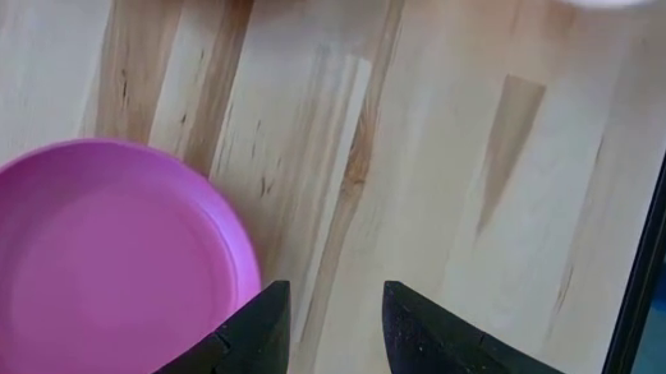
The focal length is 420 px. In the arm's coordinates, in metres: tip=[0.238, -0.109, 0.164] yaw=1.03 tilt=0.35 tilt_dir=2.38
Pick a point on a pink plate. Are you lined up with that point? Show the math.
Pink plate: pixel (85, 262)
Where the gripper would land: (299, 254)
Error right in the picture ≈ -0.142 m
Error up in the picture ≈ -0.005 m
Picture right, in the arm's axes = (cos(yaw), sin(yaw)) = (cos(1.03), sin(1.03)) = (0.515, 0.857)
Picture up, in the arm's axes = (-sin(yaw), cos(yaw)) = (-0.857, 0.515)
Move = error right × picture right + error up × picture up = -0.142 × (0.515, 0.857) + (-0.005) × (-0.857, 0.515) = (-0.069, -0.124) m
New position = tip + move = (0.238, -0.109) + (-0.069, -0.124) = (0.169, -0.233) m
Length of the move = √((-0.069)² + (-0.124)²) = 0.142 m
Lined up (within 0.02 m)? 0.142 ≥ 0.02, so no
